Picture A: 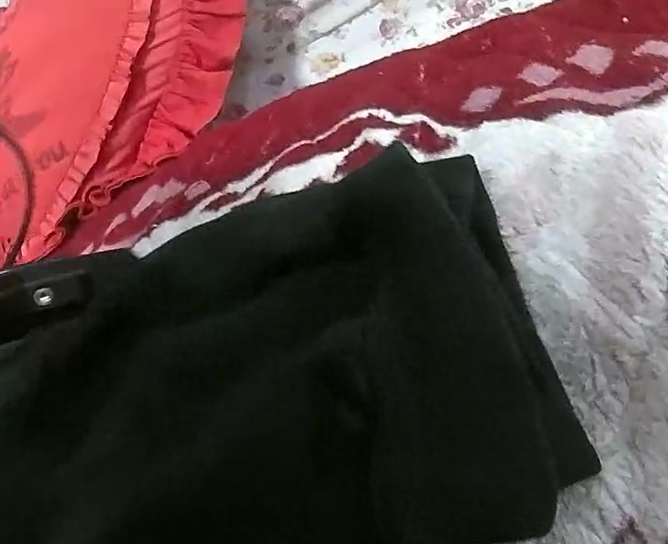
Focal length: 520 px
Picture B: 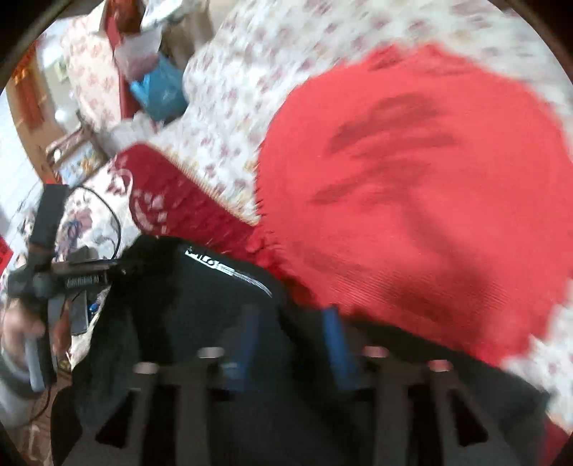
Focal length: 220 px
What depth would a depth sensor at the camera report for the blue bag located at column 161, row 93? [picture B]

About 56.3 centimetres.

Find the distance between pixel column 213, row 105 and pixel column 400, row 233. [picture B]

I'd say 48.9 centimetres.

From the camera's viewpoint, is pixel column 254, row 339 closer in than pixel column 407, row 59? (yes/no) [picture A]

yes

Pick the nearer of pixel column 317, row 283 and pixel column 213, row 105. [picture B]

Pretty sure it's pixel column 317, row 283.

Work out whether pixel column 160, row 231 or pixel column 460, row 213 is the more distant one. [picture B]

Pixel column 160, row 231, by depth.

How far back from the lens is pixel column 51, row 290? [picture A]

13.1 centimetres from the camera.

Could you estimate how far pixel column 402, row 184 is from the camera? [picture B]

The depth is 11.3 centimetres.

